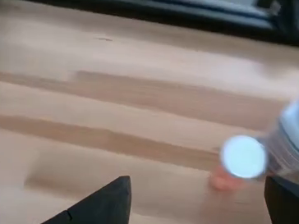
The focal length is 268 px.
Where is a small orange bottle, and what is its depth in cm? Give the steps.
Location: (237, 161)
Edges: (221, 157), (260, 173)
Apparent size = √((260 − 221)² + (173 − 157)²) = 42 px
Real size ≈ 2.4 cm
Distance from the camera = focal length × real size / apparent size = 268 × 2.4 / 42 = 15.3 cm
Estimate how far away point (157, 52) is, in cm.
25.6
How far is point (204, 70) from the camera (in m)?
0.25
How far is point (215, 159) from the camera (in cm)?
21.9
